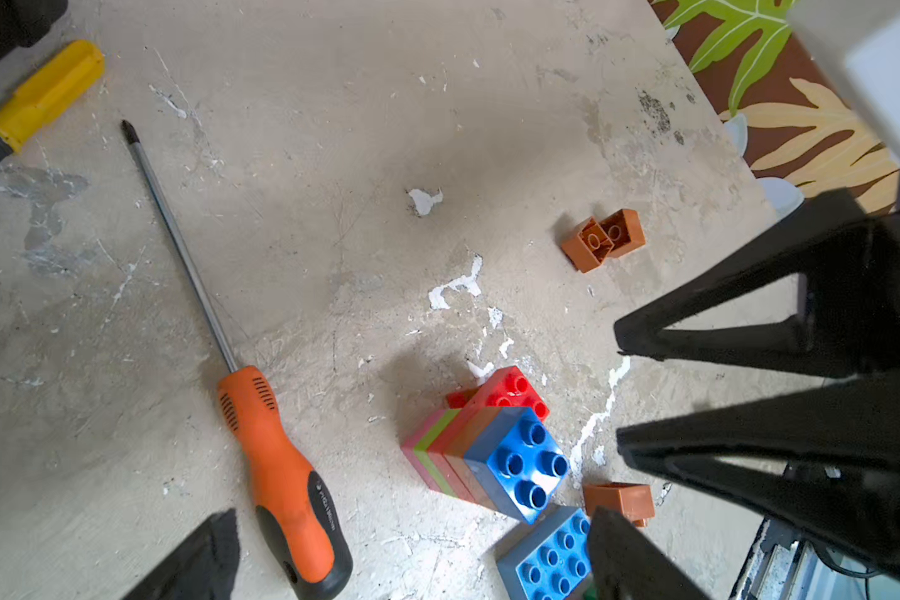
Shift needed to aim at the yellow-handled screwdriver at (x=44, y=95), excluding any forward motion? Reply in plain English.
=> The move is 0.188 m left and 0.077 m up.
Along the tool's pointing axis, how far past the tip is the yellow-handled screwdriver at (x=44, y=95)? Reply in plain English.
=> Around 0.169 m to go.
Tell me how much farther the gripper must advance to line up with the orange screwdriver at (x=296, y=512). Reply in plain English.
=> Something like 0.067 m.
Where's the orange screwdriver at (x=296, y=512) relative to the claw, left or right? Reply in plain English.
=> Going by the photo, left.
Tell me whether the blue brick at (x=518, y=462) is left or right of the end effector. Reply in plain English.
=> I'd say right.
